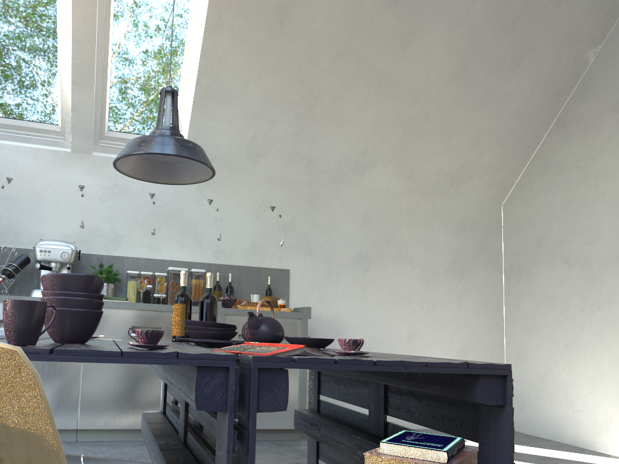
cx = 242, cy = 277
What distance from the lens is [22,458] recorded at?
0.82m

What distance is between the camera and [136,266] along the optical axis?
4634 millimetres

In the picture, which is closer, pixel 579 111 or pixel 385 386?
pixel 385 386

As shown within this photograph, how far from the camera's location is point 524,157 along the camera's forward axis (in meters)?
5.32

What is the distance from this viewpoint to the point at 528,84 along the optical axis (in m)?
4.79

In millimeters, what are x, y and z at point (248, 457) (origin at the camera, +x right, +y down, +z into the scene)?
(7, 442, 1293)

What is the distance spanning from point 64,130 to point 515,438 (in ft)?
16.2

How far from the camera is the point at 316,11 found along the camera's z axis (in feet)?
13.5

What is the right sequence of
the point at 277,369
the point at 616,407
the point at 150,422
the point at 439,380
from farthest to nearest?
the point at 616,407, the point at 150,422, the point at 439,380, the point at 277,369

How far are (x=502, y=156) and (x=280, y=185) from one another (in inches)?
89.3

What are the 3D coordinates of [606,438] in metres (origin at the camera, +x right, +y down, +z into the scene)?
(2.98, 1.34, 4.38)

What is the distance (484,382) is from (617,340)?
371 cm

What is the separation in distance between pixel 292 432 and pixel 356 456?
7.48ft

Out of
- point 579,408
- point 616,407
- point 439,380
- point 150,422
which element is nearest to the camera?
point 439,380

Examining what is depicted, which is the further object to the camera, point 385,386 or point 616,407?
point 616,407

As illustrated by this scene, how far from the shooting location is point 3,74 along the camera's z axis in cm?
426

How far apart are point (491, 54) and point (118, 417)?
4.33 m

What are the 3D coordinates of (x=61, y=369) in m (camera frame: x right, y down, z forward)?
(-1.35, 0.68, 3.90)

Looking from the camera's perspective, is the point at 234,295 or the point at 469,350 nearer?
the point at 234,295

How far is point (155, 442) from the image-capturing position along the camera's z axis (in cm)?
197

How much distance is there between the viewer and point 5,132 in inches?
178

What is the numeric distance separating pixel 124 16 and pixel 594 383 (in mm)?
4885

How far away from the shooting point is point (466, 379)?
1539mm
